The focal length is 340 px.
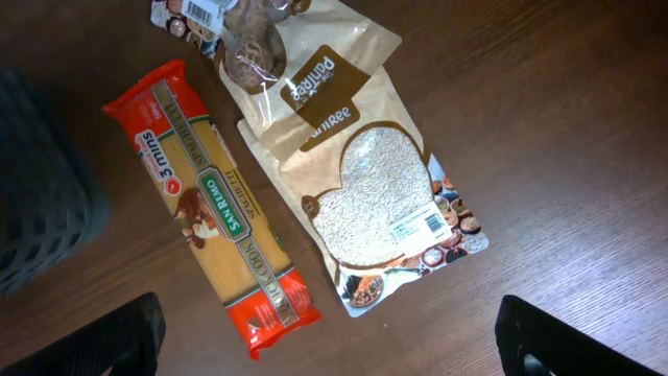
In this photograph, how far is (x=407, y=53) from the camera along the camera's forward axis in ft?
1.122

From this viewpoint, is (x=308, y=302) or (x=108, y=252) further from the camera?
(x=108, y=252)

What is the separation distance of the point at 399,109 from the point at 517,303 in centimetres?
27.7

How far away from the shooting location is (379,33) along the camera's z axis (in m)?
0.322

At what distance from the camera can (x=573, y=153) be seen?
32.6cm

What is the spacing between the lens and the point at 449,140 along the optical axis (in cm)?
34.0

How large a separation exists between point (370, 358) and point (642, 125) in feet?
1.155

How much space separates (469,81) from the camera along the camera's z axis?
0.336 metres

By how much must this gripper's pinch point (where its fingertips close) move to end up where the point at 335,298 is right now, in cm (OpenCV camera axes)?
(0.5, 8.3, 26.6)

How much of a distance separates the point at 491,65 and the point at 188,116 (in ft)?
1.009

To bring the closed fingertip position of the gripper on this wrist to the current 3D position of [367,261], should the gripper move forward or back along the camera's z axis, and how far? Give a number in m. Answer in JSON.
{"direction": "forward", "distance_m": 0.238}

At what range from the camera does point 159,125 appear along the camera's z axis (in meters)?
0.342

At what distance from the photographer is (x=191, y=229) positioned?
343mm

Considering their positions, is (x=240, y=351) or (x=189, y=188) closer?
(x=189, y=188)

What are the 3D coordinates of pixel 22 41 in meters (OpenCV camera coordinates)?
(-0.363, -0.172, 0.396)

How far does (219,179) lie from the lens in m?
0.343

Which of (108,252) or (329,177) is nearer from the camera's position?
(329,177)

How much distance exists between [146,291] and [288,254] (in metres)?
0.176

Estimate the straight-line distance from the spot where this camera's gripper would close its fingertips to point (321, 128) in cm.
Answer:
26.0

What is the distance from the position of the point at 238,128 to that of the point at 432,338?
11.74 inches

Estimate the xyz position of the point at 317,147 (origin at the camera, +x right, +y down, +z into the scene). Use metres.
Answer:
(-0.013, -0.040, 0.341)

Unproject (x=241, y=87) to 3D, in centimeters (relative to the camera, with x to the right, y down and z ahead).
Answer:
(-8.6, -9.6, 32.6)

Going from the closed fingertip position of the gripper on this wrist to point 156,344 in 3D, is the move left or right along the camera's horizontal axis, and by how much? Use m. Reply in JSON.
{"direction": "left", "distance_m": 0.048}

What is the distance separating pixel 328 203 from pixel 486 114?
7.10 inches

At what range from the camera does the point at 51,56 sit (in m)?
0.392
